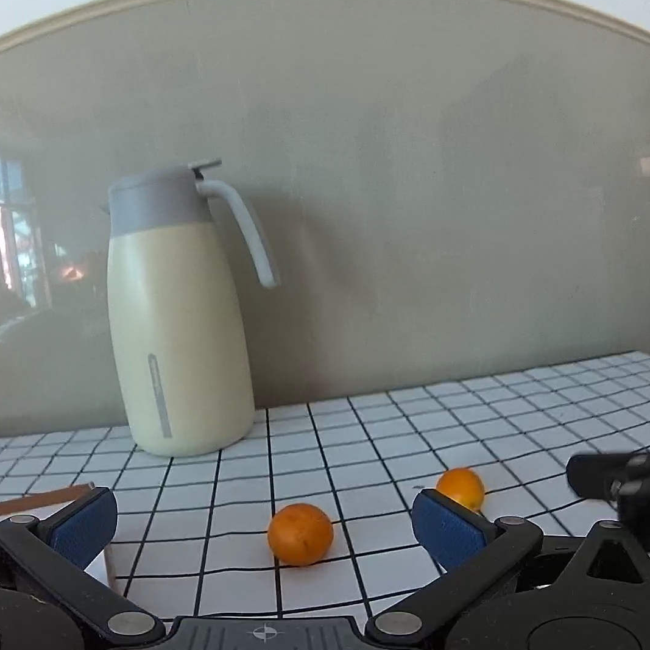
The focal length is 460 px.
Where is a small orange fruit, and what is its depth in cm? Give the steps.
Position in the image: (301, 532)
Opposite edges: (267, 534), (333, 534)
Size in pixels = 333 - 267 = 66 px
Actual size: about 3.9 cm
Depth = focal length * actual size / size in pixels = 460 * 3.9 / 66 = 27.2 cm
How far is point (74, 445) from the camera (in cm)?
49.0
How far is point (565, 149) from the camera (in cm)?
47.9
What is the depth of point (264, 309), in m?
0.539
